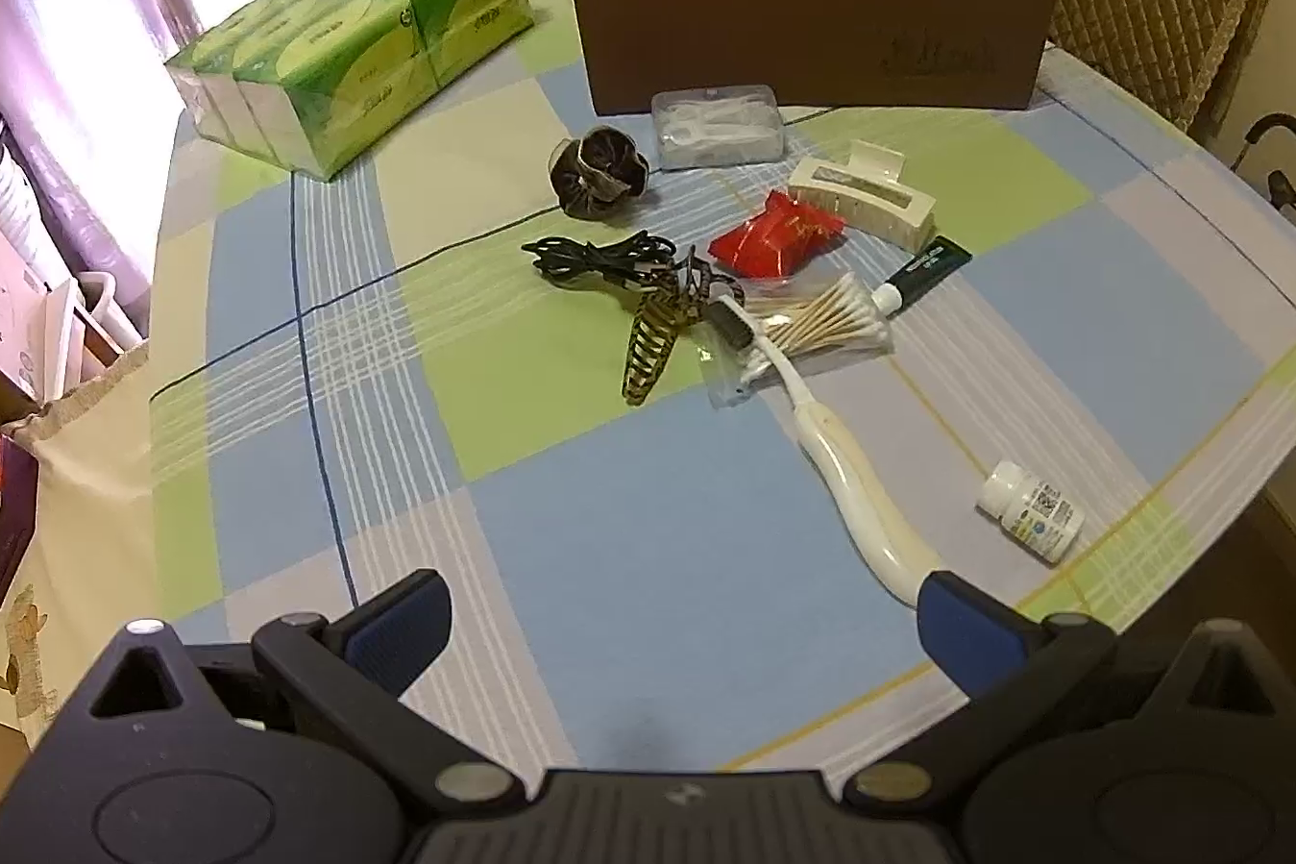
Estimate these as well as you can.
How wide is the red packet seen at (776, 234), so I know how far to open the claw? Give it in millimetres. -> Measured across, the red packet seen at (776, 234) comes to 38 millimetres.
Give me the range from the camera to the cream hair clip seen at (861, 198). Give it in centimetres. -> The depth of the cream hair clip seen at (861, 198) is 39 centimetres.
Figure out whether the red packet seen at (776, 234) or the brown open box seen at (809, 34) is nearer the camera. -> In the comparison between the brown open box seen at (809, 34) and the red packet seen at (776, 234), the closer to the camera is the red packet.
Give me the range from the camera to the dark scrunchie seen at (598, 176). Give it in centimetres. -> In camera coordinates, the dark scrunchie seen at (598, 176) has a depth of 40 centimetres.
